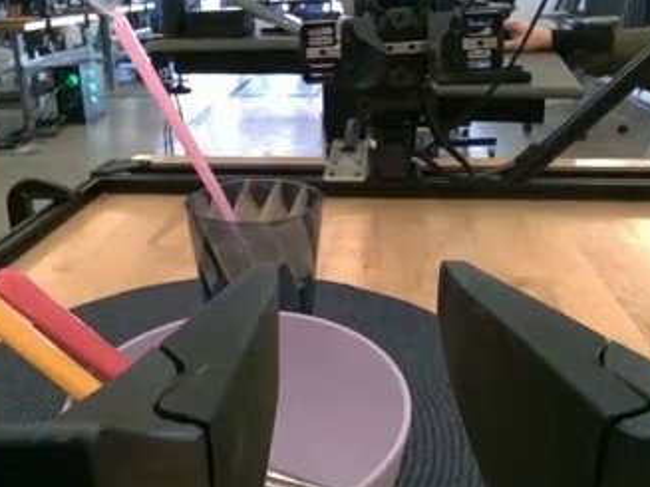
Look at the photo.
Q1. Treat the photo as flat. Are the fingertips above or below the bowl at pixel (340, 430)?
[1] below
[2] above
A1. [2] above

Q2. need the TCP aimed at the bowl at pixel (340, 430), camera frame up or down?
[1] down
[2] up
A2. [1] down

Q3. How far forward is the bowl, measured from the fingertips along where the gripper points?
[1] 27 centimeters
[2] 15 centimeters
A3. [2] 15 centimeters

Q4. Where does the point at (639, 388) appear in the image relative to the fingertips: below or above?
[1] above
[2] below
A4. [2] below

